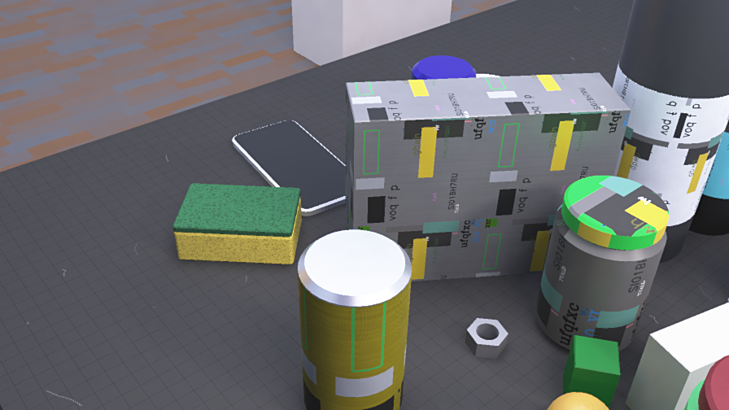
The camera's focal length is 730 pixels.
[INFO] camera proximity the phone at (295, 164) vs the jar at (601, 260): jar
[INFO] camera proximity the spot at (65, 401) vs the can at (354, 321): can at (354, 321)
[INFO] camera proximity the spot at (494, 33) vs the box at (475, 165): box at (475, 165)
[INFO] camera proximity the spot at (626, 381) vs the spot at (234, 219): spot at (626, 381)
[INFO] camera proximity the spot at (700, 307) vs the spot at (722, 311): spot at (722, 311)
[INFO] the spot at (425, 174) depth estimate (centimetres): 52.5
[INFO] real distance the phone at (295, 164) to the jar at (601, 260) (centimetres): 33.1
